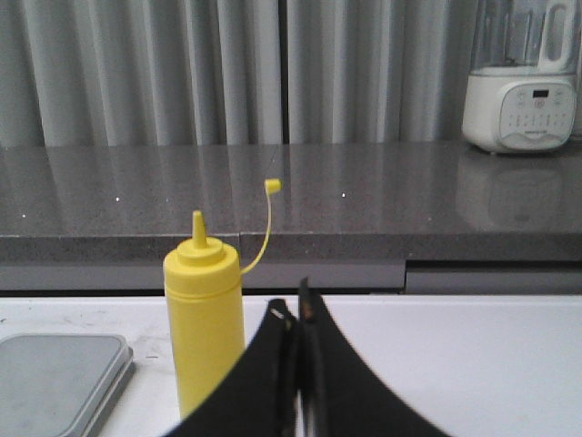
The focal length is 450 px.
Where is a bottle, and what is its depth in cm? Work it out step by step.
Location: (203, 273)
Opposite edges: (165, 284), (241, 301)
Apparent span = √((241 - 165)² + (301 - 284)²) = 78 px
Physical span ≈ 6.4 cm
Depth = focal length · physical span / apparent span = 450 · 6.4 / 78 = 36.9 cm
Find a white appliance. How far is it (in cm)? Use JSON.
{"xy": [520, 102], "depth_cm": 89.1}
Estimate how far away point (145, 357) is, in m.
0.51
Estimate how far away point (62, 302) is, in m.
0.63
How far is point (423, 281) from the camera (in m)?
0.62
